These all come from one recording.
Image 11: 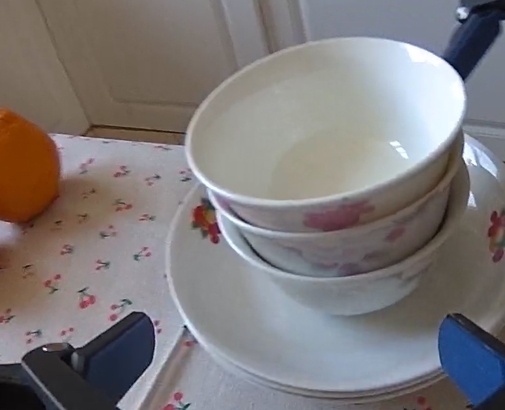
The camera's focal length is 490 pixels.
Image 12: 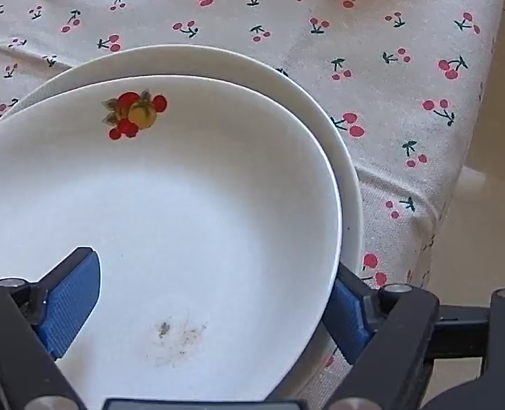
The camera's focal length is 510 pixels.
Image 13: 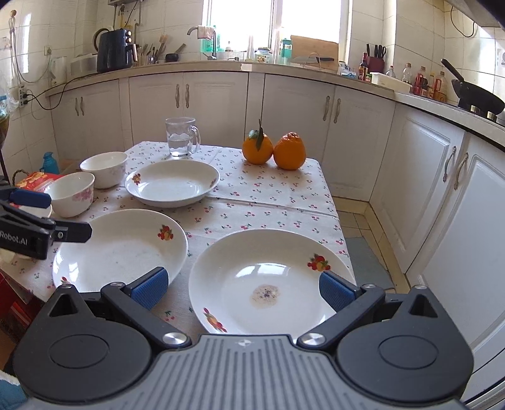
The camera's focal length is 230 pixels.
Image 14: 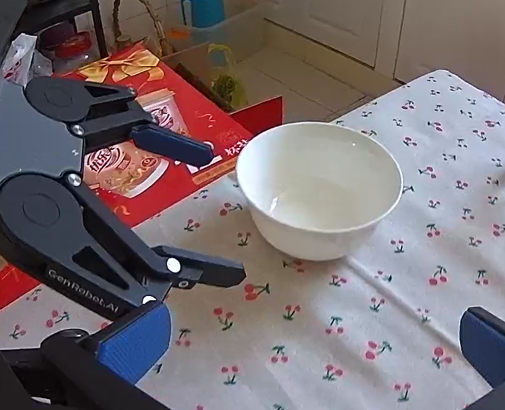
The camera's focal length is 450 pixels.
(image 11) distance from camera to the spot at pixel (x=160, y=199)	35.7 centimeters
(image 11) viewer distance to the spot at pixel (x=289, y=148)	22.6 centimeters
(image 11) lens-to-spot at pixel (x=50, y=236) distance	35.6 centimeters
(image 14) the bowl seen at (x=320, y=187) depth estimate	35.0 centimeters
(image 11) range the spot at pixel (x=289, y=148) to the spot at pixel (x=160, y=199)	15.8 centimeters
